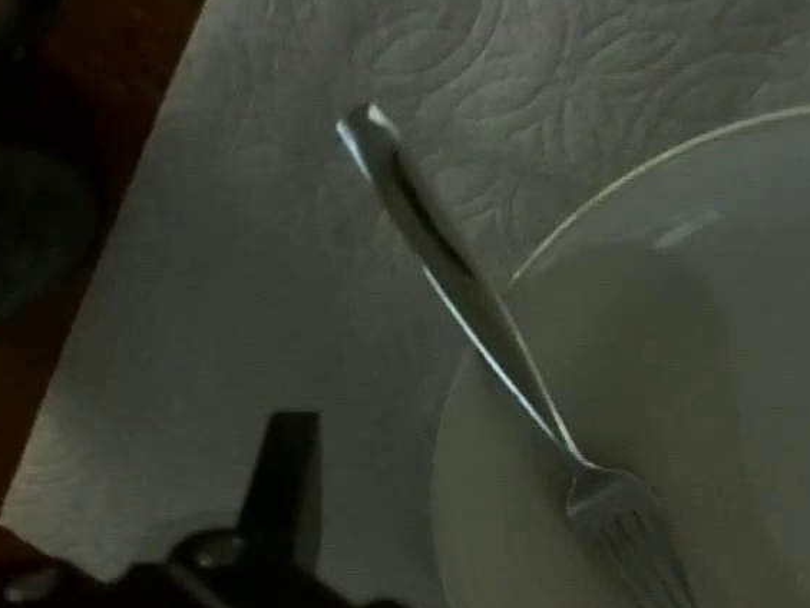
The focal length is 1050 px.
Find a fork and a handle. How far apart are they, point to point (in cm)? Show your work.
Fork: pixel (612, 511), depth ~ 31.5 cm
Handle: pixel (370, 138), depth ~ 29.9 cm
Gap in the image plane ~ 13.0 cm
Depth gap = 31.5 - 29.9 = 1.6 cm
Distance = sqrt(gap in the image plane**2 + depth gap**2) = sqrt(13.0**2 + 1.6**2) = 13.1 cm
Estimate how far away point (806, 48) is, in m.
0.284
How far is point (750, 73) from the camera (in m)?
0.286
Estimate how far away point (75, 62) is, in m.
0.302
